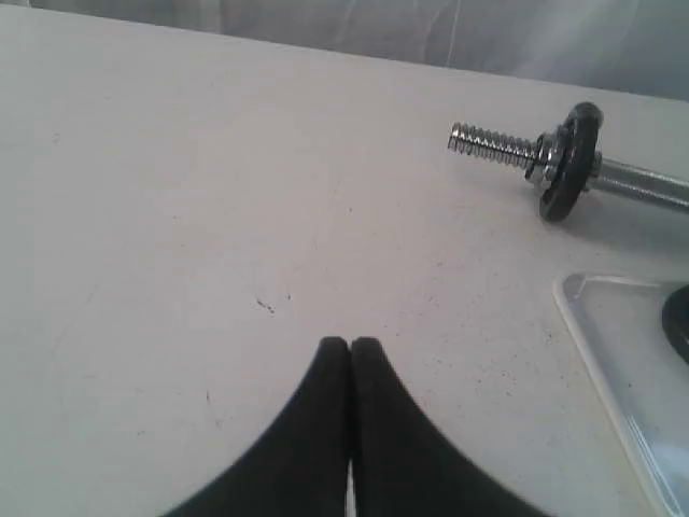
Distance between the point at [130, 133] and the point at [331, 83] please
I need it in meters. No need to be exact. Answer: 0.24 m.
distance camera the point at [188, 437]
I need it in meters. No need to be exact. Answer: 0.24 m.
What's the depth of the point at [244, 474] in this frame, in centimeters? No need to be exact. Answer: 7 cm.
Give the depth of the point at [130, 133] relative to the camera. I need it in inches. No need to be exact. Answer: 17 in.
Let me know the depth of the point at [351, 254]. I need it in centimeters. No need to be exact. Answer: 36 cm.
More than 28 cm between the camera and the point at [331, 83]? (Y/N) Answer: Y.
